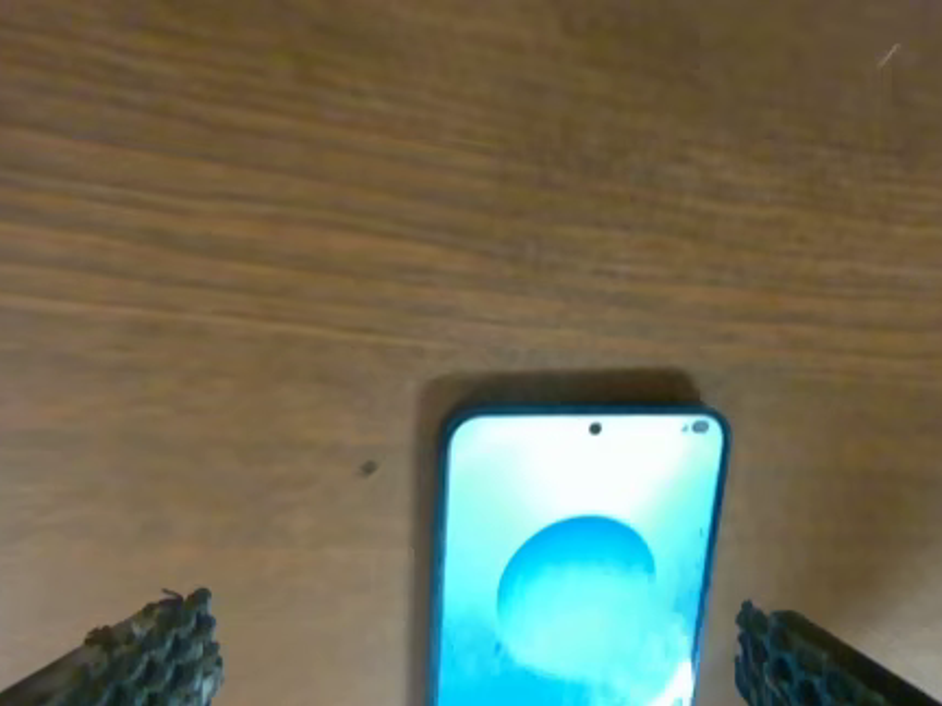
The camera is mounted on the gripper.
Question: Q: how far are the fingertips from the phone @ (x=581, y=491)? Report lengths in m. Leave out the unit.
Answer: 0.087

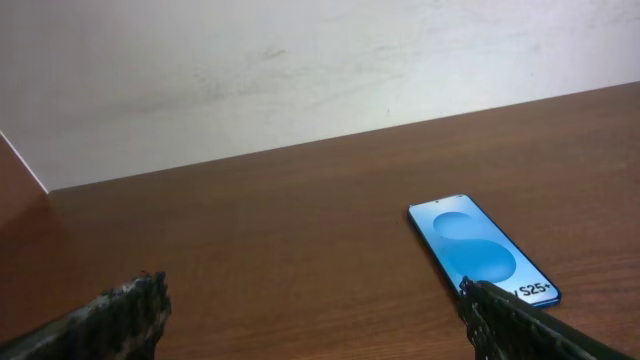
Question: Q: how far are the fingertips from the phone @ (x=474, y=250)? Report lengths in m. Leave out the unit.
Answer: 0.264

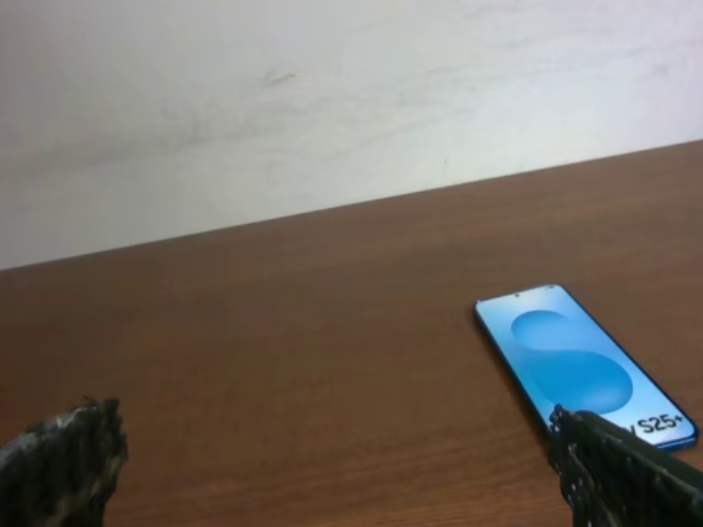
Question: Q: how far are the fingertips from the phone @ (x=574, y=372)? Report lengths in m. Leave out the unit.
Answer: 0.260

